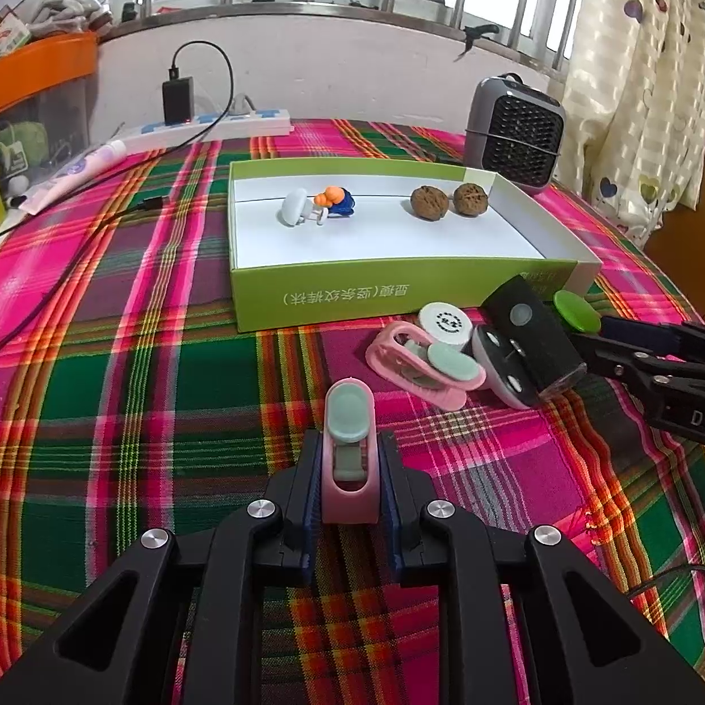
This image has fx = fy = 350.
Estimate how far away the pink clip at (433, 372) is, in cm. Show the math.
Actual size ≈ 4.7 cm
Edges: (376, 336), (466, 393)
Size in the image = √((466 - 376)² + (393 - 336)²) = 107 px
Depth = focal length · actual size / size in the image = 350 · 4.7 / 107 = 15.4 cm
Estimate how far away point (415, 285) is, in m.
0.165
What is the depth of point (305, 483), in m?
0.088
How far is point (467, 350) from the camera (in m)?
0.151
